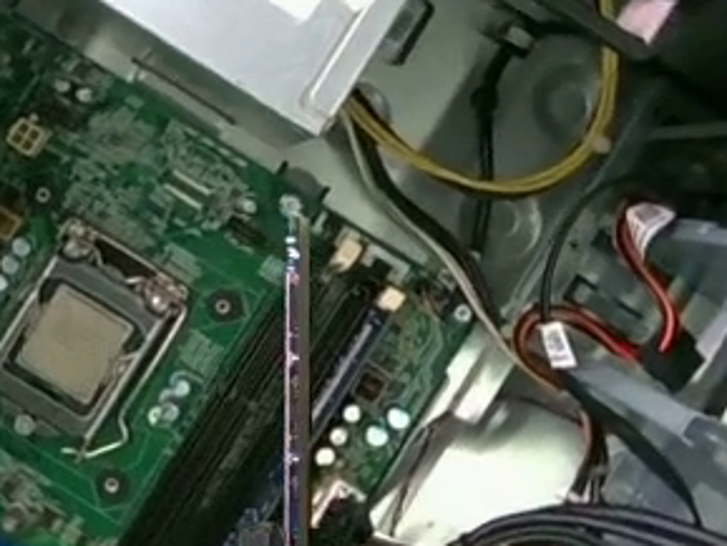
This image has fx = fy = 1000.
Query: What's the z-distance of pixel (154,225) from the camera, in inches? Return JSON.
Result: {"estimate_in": 13.7}
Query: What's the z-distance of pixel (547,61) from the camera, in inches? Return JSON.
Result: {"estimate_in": 14.6}
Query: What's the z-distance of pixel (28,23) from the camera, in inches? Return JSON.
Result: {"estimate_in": 13.2}
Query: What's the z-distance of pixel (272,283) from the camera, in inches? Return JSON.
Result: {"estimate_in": 14.0}
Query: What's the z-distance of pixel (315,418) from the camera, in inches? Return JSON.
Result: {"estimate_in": 13.5}
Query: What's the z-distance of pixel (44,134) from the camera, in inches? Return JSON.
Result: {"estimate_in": 13.2}
